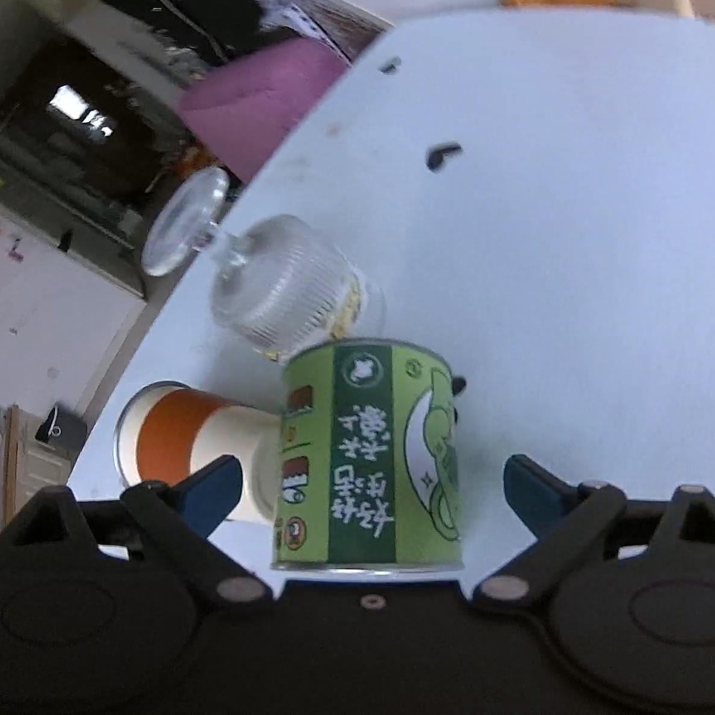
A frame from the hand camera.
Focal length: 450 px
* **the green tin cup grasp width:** 62 mm
